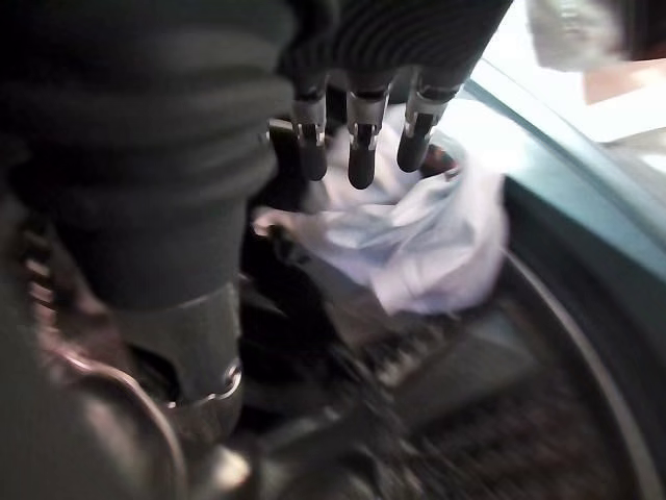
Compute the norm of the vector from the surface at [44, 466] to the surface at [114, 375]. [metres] My estimate is 0.039m.
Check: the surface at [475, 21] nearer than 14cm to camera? Yes
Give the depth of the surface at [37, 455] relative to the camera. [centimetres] Approximately 7.2cm.
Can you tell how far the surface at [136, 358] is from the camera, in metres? I'd estimate 0.094m.
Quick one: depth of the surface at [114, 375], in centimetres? 11.1cm from the camera.
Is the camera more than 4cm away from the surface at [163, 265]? Yes
